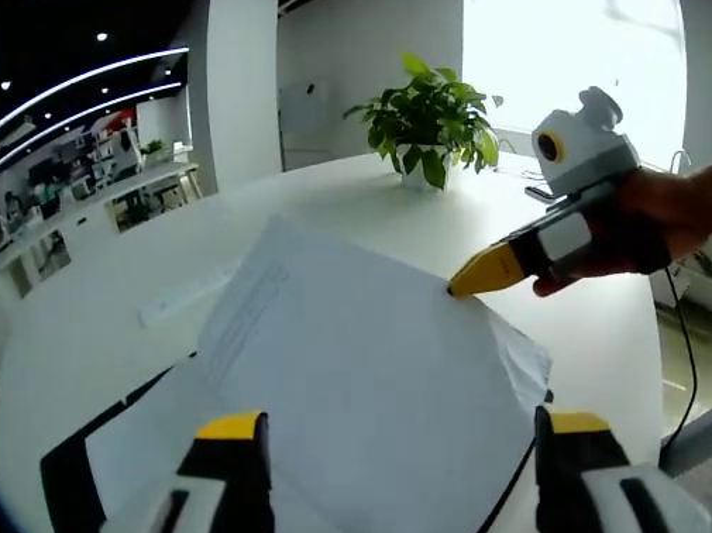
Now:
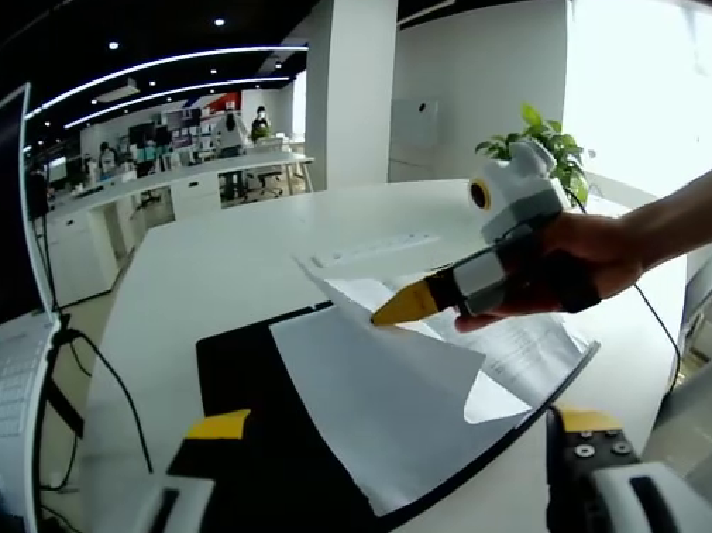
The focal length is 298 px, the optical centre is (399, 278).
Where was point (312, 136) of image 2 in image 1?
[198, 141]
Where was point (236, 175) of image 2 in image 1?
[135, 196]
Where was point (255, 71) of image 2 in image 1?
[148, 81]
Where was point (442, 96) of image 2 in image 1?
[331, 76]
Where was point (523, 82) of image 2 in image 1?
[417, 47]
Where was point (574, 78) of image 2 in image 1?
[473, 36]
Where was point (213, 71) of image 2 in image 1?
[105, 89]
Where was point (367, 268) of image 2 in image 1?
[189, 319]
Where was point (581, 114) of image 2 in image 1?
[483, 72]
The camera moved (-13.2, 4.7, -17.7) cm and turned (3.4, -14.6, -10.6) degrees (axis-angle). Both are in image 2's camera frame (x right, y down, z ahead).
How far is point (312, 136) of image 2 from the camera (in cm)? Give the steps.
Match in image 1: (198, 141)
Lens distortion: too large to triangulate
Estimated depth ≈ 275.8 cm
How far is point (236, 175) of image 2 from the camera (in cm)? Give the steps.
Match in image 1: (135, 196)
Lens distortion: too large to triangulate
Estimated depth ≈ 380.8 cm
